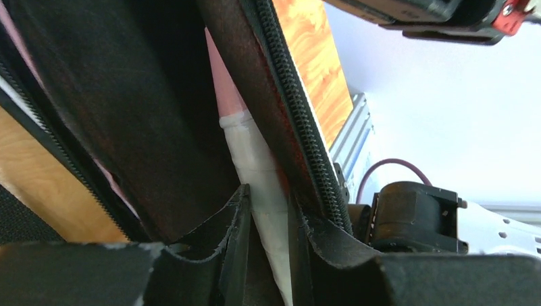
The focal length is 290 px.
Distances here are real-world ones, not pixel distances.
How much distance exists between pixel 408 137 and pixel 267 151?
0.53m

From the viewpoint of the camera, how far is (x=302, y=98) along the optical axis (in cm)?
10.5

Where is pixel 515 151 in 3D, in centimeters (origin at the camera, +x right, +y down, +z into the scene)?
(42.9, -0.2, 50.3)

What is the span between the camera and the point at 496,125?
492 millimetres

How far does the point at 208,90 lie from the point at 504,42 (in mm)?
481

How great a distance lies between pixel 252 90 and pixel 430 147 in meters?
0.56

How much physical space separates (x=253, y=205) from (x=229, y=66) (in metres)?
0.06

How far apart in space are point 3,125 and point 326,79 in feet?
1.23

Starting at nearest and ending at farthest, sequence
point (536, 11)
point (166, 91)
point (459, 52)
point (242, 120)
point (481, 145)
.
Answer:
point (536, 11)
point (242, 120)
point (166, 91)
point (459, 52)
point (481, 145)

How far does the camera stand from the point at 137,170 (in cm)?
15.7

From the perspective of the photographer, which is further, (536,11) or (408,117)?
(408,117)

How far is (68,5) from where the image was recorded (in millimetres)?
132

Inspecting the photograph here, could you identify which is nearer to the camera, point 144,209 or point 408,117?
point 144,209

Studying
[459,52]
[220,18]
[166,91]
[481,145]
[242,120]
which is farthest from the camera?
[481,145]

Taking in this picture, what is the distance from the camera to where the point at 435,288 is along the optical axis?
3.0 centimetres

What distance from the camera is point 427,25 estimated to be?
88 millimetres

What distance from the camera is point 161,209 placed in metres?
0.17

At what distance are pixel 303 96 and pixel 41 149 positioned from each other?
0.14 m

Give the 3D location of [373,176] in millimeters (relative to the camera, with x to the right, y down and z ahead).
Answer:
(199, 45, 559)

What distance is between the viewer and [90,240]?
0.16 meters

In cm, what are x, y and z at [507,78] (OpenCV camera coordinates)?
(36.9, -11.6, 44.8)

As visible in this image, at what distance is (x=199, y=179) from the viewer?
0.16 metres
